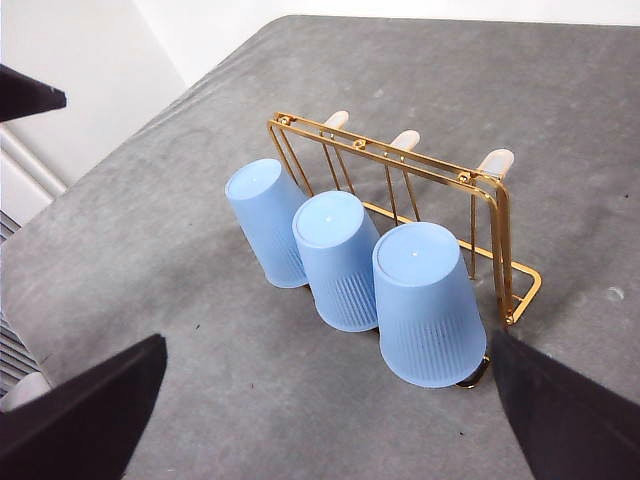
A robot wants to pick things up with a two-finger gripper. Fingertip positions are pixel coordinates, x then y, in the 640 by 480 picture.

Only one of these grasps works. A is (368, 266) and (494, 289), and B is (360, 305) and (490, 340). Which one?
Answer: A

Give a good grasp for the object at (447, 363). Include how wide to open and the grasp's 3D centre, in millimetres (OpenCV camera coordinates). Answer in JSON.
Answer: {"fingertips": [[365, 288], [489, 291]], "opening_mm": 83, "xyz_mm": [65, 35, 306]}

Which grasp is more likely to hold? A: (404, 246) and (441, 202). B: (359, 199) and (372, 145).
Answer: B

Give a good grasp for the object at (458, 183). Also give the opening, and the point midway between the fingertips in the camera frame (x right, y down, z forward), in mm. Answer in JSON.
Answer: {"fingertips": [[382, 201], [418, 164]], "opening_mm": 43, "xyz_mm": [55, -43, 341]}

